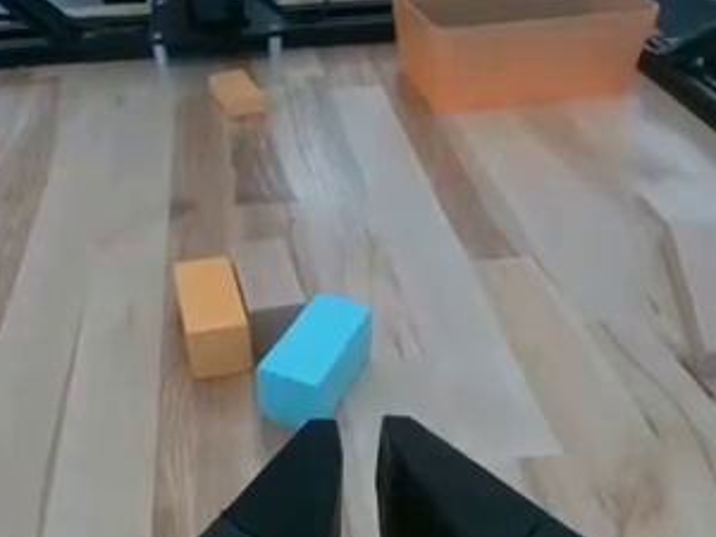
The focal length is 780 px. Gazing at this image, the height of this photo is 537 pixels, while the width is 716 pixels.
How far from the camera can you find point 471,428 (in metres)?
0.348

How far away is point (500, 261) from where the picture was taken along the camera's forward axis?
458 mm

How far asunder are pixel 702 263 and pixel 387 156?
0.225 meters

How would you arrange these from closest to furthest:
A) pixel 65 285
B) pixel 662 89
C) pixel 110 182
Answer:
1. pixel 65 285
2. pixel 110 182
3. pixel 662 89

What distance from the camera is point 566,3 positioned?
0.723 m

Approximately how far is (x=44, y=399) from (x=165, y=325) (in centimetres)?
7.6

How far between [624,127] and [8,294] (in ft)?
1.492

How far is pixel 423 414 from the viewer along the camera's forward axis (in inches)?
13.96

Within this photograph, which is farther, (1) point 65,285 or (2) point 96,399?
(1) point 65,285

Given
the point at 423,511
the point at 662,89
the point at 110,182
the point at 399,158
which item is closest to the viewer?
the point at 423,511

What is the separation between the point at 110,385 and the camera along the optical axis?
36.3cm

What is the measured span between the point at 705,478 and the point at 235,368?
0.693 ft

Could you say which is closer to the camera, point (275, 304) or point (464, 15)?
point (275, 304)

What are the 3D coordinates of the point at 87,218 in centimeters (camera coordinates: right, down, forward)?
(-17.7, -3.3, 49.1)

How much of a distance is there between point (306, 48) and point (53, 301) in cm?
42.5

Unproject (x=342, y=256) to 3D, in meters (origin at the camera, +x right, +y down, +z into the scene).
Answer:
(-0.010, -0.006, 0.460)

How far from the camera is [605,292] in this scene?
0.435 m

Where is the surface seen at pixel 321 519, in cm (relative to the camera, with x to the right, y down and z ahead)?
(-0.4, 2.4, 7.3)

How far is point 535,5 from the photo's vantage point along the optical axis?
724 mm

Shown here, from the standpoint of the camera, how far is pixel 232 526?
0.229ft

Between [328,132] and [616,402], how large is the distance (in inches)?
12.64

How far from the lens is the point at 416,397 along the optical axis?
1.192ft

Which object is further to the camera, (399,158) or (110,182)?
(399,158)
